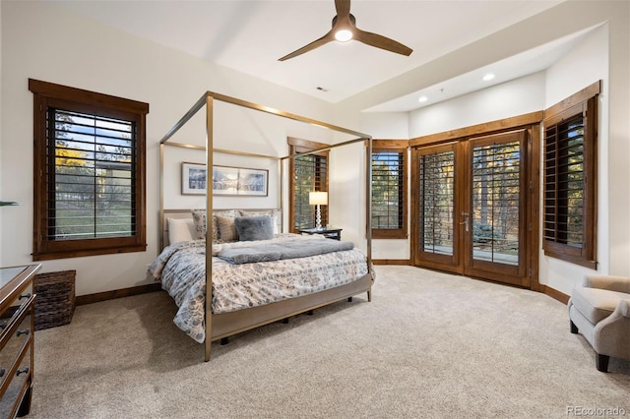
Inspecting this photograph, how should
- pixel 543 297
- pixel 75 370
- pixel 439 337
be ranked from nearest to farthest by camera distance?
pixel 75 370
pixel 439 337
pixel 543 297

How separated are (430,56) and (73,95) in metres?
4.63

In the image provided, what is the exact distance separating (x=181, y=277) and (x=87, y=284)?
1717 mm

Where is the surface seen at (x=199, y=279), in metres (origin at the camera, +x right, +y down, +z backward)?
(-0.91, 0.55, -2.19)

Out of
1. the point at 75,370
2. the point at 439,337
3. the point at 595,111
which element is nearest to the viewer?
the point at 75,370

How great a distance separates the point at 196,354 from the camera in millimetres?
2156

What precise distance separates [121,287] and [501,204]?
5.32 meters

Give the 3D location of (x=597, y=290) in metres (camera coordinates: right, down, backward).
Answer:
(2.36, 0.68, -2.33)

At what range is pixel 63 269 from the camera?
3.12m

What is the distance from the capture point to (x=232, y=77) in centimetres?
444

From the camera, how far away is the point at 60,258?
3096 millimetres

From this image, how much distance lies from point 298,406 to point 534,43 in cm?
433

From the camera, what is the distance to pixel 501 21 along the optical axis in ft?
10.9

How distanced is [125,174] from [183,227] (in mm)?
962

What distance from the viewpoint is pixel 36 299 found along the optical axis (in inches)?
101

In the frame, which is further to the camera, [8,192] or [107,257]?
[107,257]

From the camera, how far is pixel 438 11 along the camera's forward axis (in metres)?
3.09

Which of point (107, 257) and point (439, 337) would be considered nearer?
point (439, 337)

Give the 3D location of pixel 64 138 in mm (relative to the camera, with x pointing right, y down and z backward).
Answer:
(-2799, -797, -3119)

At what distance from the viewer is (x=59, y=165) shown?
3.10 meters

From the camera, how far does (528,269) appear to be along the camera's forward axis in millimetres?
3885

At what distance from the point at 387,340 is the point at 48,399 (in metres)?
2.32
